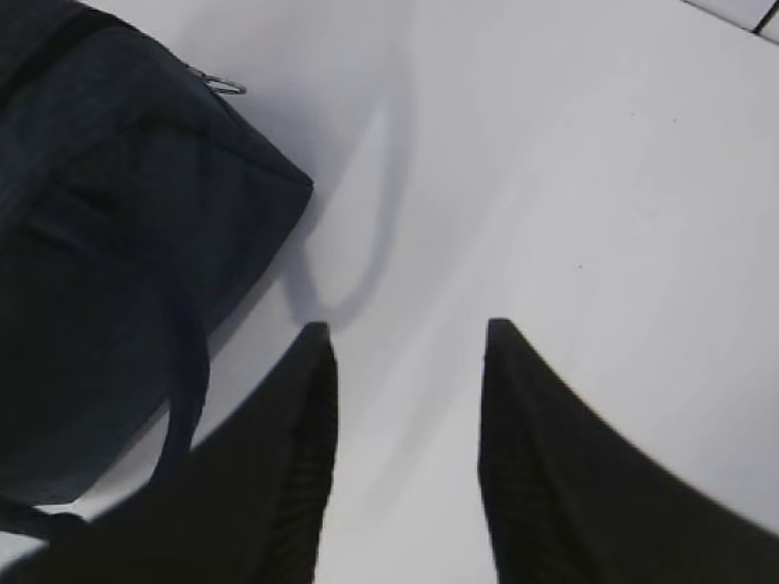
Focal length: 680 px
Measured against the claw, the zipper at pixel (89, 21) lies left.
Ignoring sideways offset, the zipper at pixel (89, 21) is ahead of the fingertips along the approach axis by 18.5cm.
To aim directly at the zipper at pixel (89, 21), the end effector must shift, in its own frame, up.
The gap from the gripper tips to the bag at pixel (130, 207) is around 18.0cm.
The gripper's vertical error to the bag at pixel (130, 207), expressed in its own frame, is 2.9cm down.
